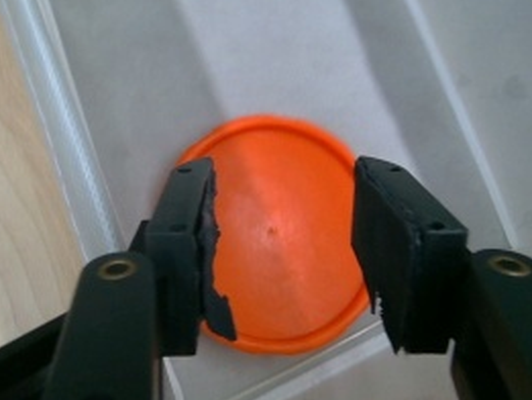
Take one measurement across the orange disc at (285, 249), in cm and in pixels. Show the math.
Actual size: about 14.7 cm
Endpoints: (258, 117), (307, 350)
Size in pixels = sqrt((307 - 258)^2 + (350 - 117)^2) = 238 px
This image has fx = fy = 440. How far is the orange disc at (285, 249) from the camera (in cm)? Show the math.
Depth = focal length * actual size / size in pixels = 440 * 14.7 / 238 = 27.2 cm
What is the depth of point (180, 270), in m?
0.07
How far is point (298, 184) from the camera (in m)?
0.29
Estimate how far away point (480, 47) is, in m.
0.32
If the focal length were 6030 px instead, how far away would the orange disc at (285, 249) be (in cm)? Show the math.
Depth = focal length * actual size / size in pixels = 6030 * 14.7 / 238 = 372.4 cm
